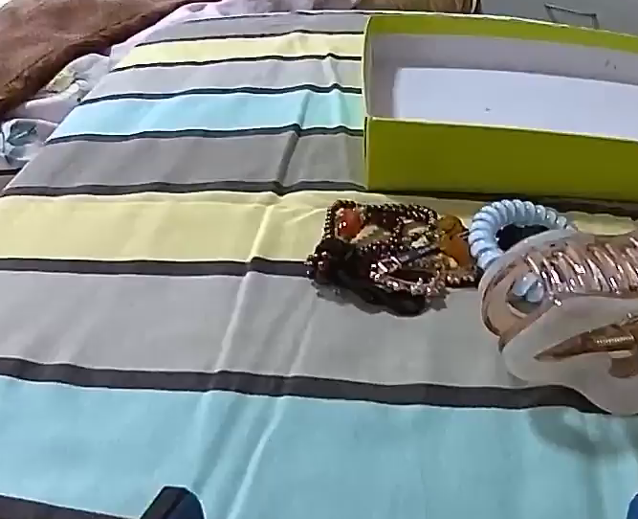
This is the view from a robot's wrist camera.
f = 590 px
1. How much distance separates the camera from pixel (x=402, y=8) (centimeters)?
about 95.7 centimeters
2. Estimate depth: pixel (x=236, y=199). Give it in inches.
about 9.8 inches
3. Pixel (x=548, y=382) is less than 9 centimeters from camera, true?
no
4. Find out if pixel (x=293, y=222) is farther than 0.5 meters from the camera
no
